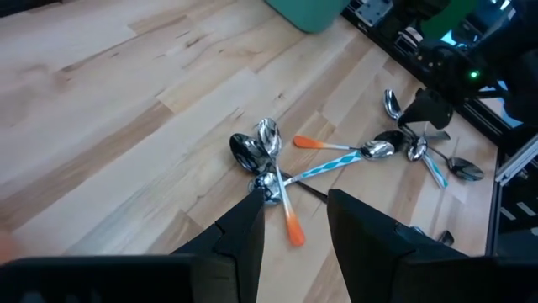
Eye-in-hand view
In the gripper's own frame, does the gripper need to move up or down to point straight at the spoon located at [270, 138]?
Down
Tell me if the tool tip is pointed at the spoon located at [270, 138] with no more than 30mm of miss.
No
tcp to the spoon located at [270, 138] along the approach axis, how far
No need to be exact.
Approximately 26cm
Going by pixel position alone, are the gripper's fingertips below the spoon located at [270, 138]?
Yes
